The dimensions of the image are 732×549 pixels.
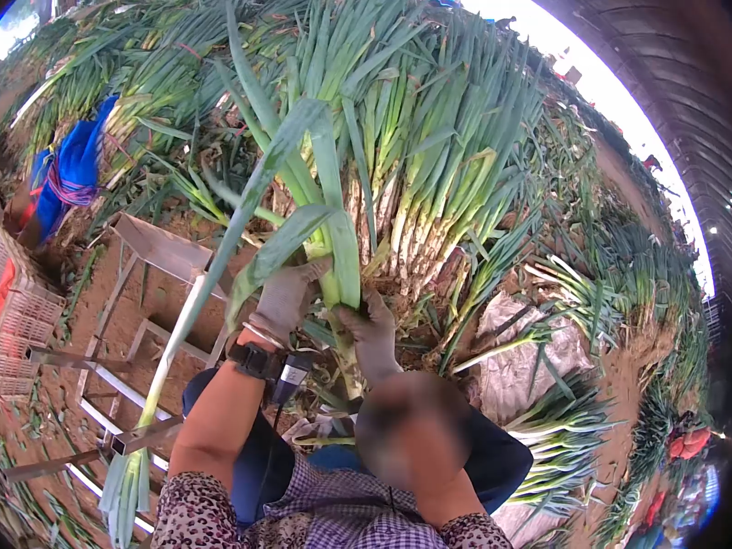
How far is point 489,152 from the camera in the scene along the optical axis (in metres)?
0.76

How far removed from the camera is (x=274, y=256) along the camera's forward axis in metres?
0.27

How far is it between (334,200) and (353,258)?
0.263ft

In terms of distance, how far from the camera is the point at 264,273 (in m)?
0.26

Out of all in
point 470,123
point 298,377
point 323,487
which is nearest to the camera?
point 298,377

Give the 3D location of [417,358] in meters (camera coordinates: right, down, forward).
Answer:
(0.172, 0.277, 0.899)

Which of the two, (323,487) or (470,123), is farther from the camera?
(470,123)

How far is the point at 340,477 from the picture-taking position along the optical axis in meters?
0.40

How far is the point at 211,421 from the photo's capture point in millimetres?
240

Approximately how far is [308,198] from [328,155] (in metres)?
0.06

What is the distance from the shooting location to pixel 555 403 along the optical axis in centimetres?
103.4

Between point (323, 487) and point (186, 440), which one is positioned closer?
point (186, 440)

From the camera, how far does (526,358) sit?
1085mm

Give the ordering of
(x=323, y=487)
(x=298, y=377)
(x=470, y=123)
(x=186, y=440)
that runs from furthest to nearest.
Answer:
(x=470, y=123)
(x=323, y=487)
(x=298, y=377)
(x=186, y=440)

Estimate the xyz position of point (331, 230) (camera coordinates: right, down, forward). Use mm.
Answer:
(-44, -57, 361)

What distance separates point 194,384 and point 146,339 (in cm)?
52.2

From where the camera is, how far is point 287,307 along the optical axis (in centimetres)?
32.8

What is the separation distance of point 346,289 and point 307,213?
137 mm

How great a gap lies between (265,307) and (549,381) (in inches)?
53.32

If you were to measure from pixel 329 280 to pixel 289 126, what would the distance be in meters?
0.21

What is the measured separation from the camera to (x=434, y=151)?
2.218ft

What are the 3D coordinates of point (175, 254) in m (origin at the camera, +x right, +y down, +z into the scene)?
(-0.411, -0.044, 0.509)

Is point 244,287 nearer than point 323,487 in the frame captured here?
Yes
